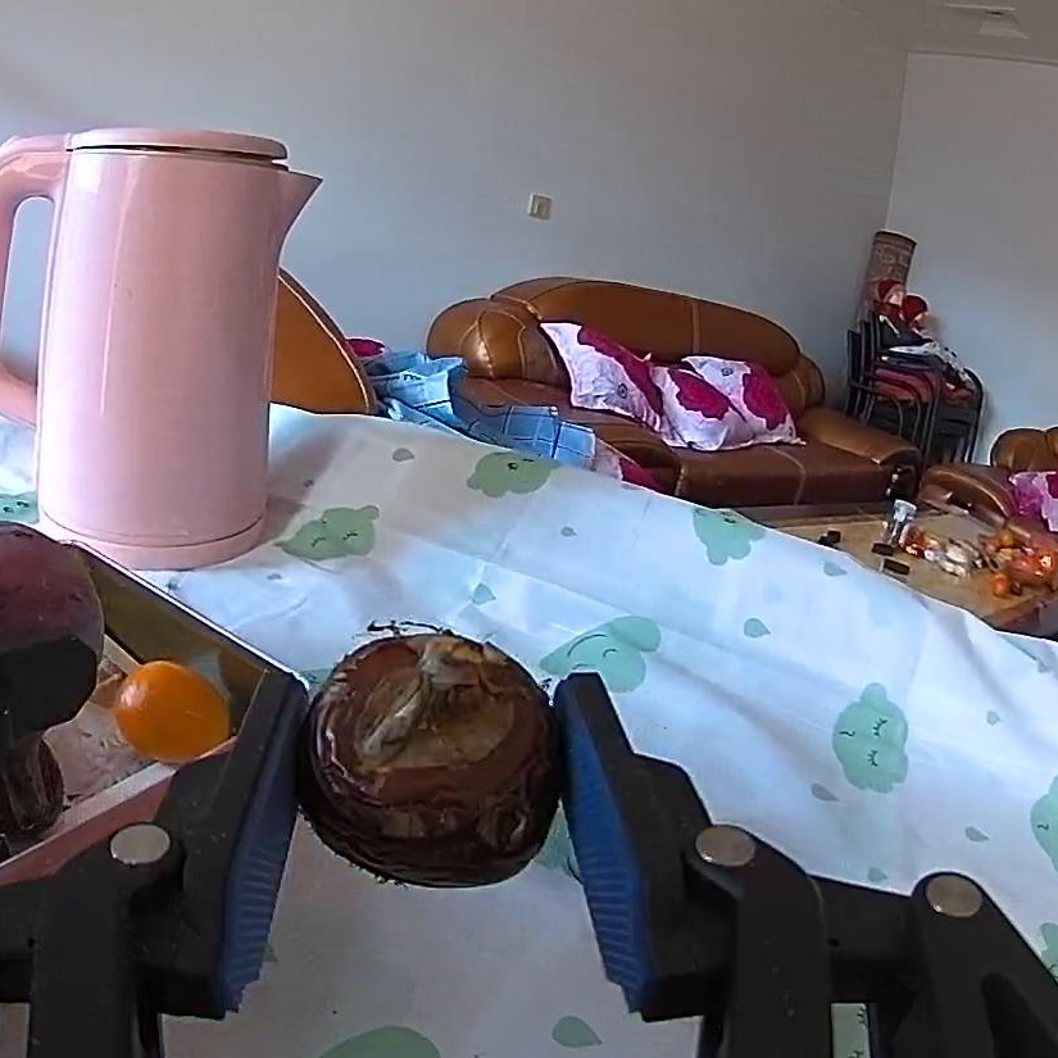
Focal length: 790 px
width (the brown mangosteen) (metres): 0.036
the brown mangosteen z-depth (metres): 0.099
